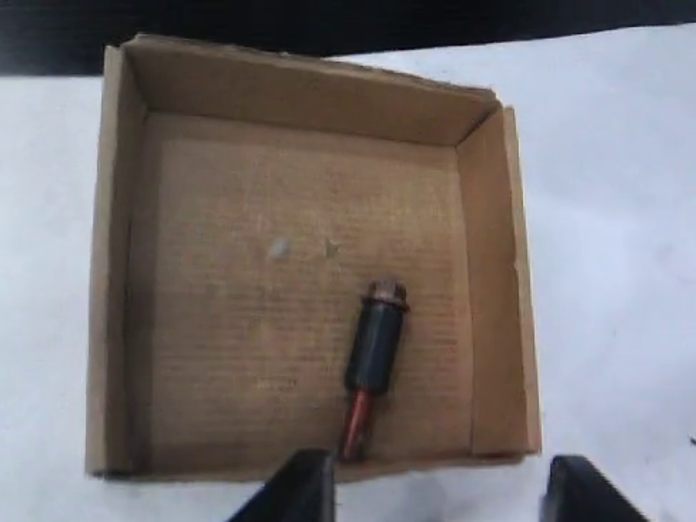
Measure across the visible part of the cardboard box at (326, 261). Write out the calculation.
True span ≈ 15.6 cm
Edges: (91, 256), (527, 267)
Apparent span = √((527 - 91)² + (267 - 256)²) = 436 px
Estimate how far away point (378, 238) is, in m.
0.30
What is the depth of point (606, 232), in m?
0.35
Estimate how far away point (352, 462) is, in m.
0.27
